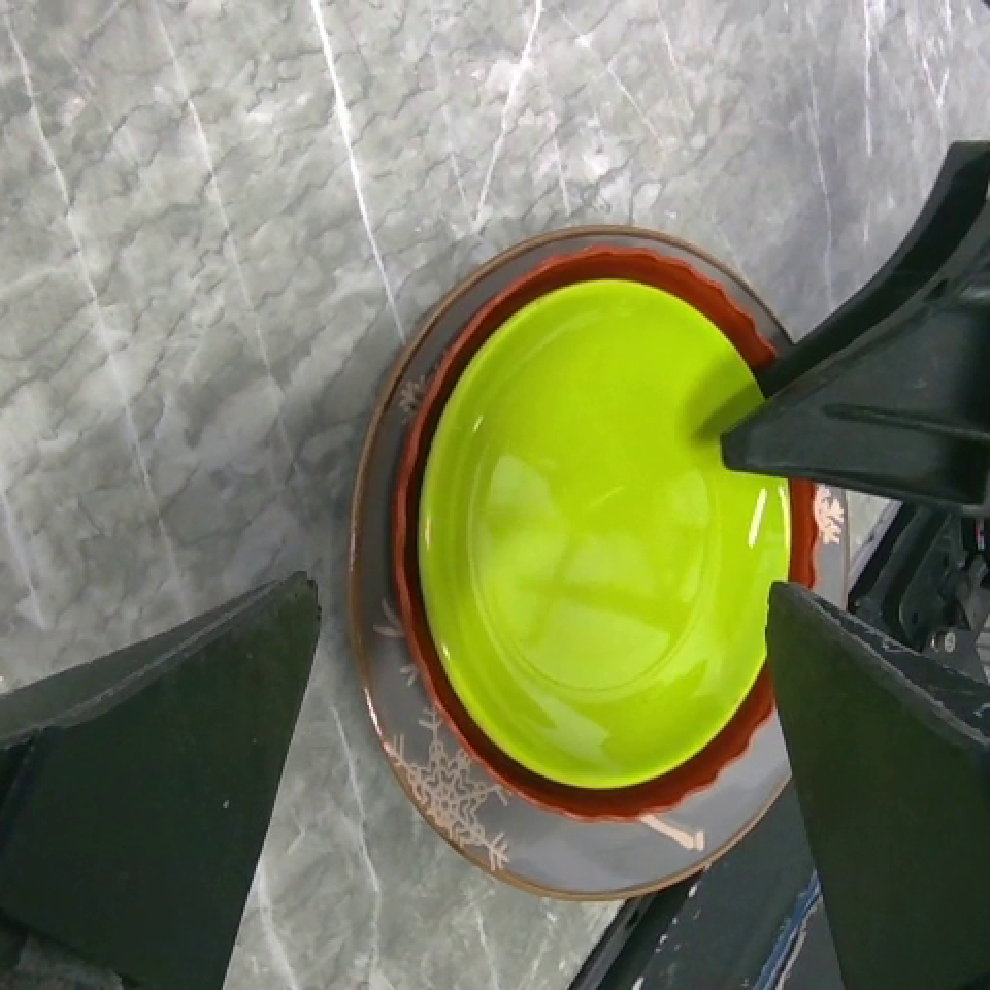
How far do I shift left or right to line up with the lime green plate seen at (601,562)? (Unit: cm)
right 1.4 cm
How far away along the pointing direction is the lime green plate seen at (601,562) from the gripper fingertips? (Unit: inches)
2.5 in
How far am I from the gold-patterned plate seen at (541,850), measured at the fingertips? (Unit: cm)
11.7 cm
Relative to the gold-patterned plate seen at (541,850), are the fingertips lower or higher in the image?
higher
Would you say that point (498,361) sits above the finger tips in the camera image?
yes
